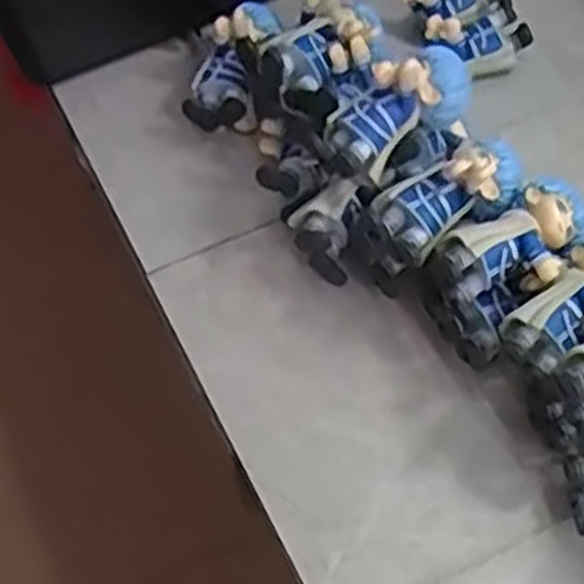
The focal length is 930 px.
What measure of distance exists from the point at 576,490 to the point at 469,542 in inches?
1.64

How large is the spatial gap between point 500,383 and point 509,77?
154 mm

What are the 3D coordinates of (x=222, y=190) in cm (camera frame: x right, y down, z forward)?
(-2.8, -4.1, 41.5)

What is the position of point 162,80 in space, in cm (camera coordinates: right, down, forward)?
(-5.5, -9.2, 45.0)

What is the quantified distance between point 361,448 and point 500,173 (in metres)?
0.113

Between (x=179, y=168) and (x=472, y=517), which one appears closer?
(x=472, y=517)

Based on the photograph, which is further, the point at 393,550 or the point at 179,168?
the point at 179,168

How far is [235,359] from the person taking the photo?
1.198 ft

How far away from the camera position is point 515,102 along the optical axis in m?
0.415

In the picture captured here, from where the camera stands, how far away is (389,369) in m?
0.356

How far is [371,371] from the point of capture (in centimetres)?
35.6

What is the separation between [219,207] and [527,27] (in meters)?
0.162

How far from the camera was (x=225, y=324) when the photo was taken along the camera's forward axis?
14.68 inches

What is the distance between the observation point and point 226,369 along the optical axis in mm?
364

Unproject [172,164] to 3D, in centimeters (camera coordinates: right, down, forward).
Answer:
(-4.9, -5.2, 42.6)

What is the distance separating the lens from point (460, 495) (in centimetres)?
32.2

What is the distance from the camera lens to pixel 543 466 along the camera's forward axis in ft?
1.061

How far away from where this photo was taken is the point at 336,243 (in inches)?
14.61

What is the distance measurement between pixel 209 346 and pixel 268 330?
0.023 metres

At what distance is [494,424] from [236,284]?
0.385ft
